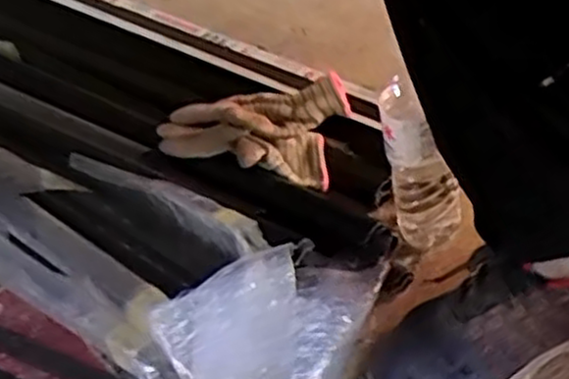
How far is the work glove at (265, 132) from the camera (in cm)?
83.0
